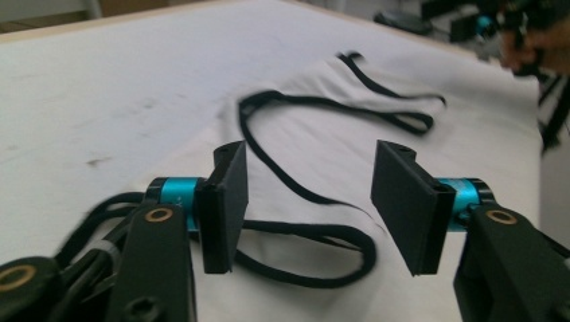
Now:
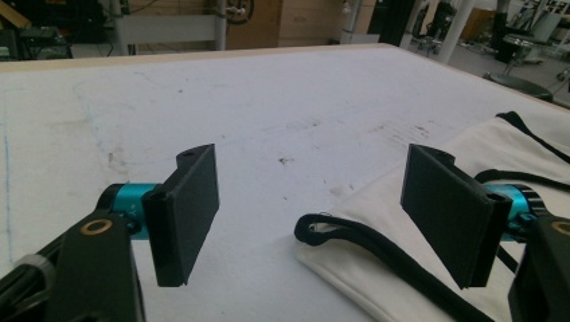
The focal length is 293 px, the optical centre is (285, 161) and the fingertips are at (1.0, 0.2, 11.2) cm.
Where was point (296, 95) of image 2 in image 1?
[133, 73]
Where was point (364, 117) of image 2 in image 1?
[213, 84]
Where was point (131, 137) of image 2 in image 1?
out of view
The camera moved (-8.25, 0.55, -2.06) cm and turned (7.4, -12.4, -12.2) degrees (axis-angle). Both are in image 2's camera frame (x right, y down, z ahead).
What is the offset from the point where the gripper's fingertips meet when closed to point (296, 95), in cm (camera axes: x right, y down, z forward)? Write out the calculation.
Same point in image 1: (133, 73)
Lens distortion: small
Without the rotation = (133, 73) rotated by (-7.4, 12.4, 12.2) degrees = (225, 97)
Shift in x = 225 − 296 = -71 px
Pixels from centre = 225 − 285 = -60 px
Depth = (focal length × move right − pixels from centre × move ahead) ÷ shift = (293 × (-8.25) − (-60) × (-2.06)) ÷ (-71) = (-2417.25 − 123.6) ÷ (-71) = -2540.85 ÷ (-71) = 35.8 cm
Right of the camera = (x − centre x) × depth ÷ focal length = (296 − 285) × 35.8 ÷ 293 = 1.3 cm
Down from the camera = (y − centre y) × depth ÷ focal length = (95 − 161) × 35.8 ÷ 293 = -8.1 cm
Offset = (right, down, depth) − fingertips = (1.3, -8.1, 35.8) − (1.0, 0.2, 11.2) = (0.3, -8.3, 24.6) cm
If I closed now, would that point be between the fingertips? no
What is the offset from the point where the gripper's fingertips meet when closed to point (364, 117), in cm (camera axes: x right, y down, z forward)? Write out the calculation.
Same point in image 1: (213, 84)
Lens distortion: small
Without the rotation = (213, 84) rotated by (-7.4, 12.4, 12.2) degrees = (291, 118)
Shift in x = 291 − 364 = -73 px
Pixels from centre = 291 − 285 = 6 px
Depth = (focal length × move right − pixels from centre × move ahead) ÷ shift = (293 × (-8.25) − 6 × (-2.06)) ÷ (-73) = (-2417.25 − (-12.36)) ÷ (-73) = -2404.89 ÷ (-73) = 32.9 cm
Right of the camera = (x − centre x) × depth ÷ focal length = (364 − 285) × 32.9 ÷ 293 = 8.9 cm
Down from the camera = (y − centre y) × depth ÷ focal length = (117 − 161) × 32.9 ÷ 293 = -4.9 cm
Offset = (right, down, depth) − fingertips = (8.9, -4.9, 32.9) − (1.0, 0.2, 11.2) = (7.9, -5.1, 21.7) cm
If I closed now, would that point be between the fingertips? no
